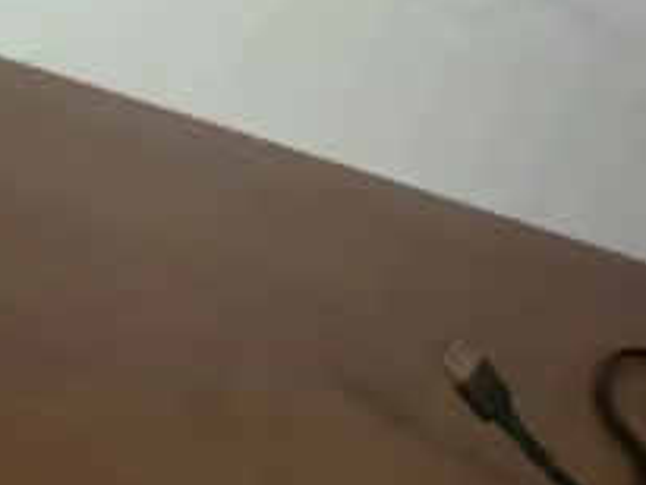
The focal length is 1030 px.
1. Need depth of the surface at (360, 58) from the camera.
0.624 m.
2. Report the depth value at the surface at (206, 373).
0.419 m.
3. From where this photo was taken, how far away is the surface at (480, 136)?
0.647 m.
